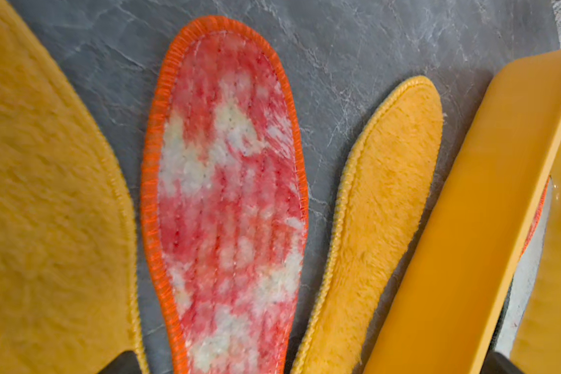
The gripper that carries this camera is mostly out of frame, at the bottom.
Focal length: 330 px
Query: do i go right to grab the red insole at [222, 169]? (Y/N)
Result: N.
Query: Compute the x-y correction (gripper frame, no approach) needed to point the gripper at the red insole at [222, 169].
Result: Shift 0.037 metres to the left and 0.032 metres up.
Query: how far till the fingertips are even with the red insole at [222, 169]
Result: I'd say 0.060 metres.
